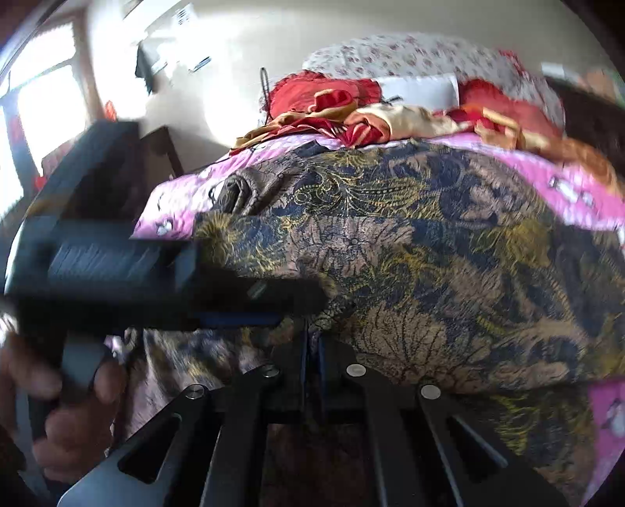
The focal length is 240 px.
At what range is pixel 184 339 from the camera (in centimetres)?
17.3

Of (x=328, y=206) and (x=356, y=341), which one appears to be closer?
(x=356, y=341)

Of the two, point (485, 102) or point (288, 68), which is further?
point (288, 68)

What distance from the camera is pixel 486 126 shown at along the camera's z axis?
0.949 ft

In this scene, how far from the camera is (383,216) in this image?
0.21m

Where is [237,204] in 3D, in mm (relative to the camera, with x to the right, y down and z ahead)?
(-92, -70, 277)

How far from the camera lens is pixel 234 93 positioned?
110.8 cm

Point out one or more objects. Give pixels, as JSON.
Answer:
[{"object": "floral pillow", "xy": [416, 57]}]

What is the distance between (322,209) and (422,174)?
10.5 centimetres

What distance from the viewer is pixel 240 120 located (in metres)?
1.23

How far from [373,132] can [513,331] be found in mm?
316

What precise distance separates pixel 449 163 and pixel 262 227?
20.7 centimetres

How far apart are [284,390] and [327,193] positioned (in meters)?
0.20

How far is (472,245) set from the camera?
0.15 meters

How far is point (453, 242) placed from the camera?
159 mm

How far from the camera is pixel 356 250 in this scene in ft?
0.63

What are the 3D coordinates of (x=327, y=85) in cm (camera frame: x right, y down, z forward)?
(4.6, -58.3, 63.9)

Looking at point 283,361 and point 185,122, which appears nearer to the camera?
point 283,361
